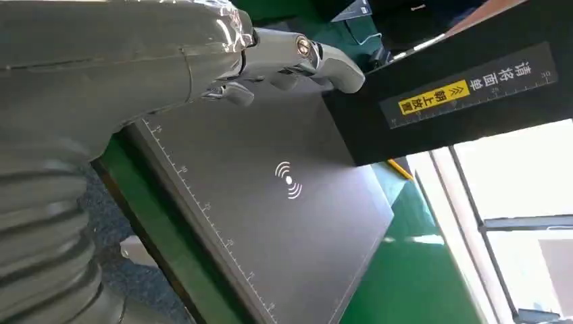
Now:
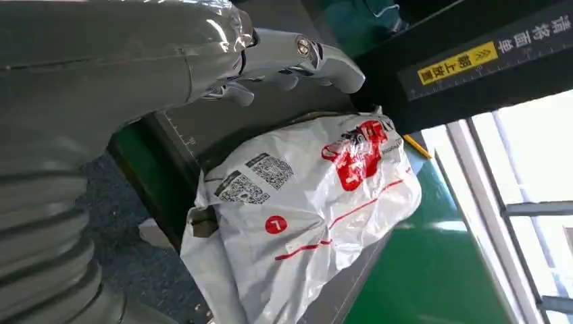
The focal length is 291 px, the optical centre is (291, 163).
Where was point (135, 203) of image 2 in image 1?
[117, 219]
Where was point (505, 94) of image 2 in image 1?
[477, 126]
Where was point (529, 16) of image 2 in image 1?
[496, 60]
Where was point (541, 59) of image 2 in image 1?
[507, 98]
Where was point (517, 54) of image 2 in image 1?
[486, 92]
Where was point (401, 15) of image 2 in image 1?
[383, 44]
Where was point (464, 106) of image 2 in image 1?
[441, 136]
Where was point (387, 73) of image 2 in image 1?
[370, 103]
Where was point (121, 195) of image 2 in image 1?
[103, 211]
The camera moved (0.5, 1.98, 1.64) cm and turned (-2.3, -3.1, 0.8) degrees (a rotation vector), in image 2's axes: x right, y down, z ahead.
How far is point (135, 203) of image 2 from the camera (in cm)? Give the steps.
Same point in image 1: (117, 219)
Lens distortion: small
With the camera's turn undone = (117, 219) rotated by (2.3, 3.1, -0.8) degrees = (140, 208)
Shift in x = 140 - 135 = 5 px, too small to triangulate
Estimated depth: about 94.2 cm
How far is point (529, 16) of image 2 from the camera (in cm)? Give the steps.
Same point in image 1: (496, 60)
Lens distortion: small
With the camera's turn undone = (496, 60) rotated by (2.3, 3.1, -0.8) degrees = (522, 39)
Shift in y = 39 - 16 = 23 px
Pixels from centre = 39 - 163 = -124 px
Depth = (focal length * move down - pixels from centre * move ahead) / shift = (291 * 1.98 - (-124) * 1.64) / 23 = (576.18 - (-203.36)) / 23 = 779.54 / 23 = 33.9 cm
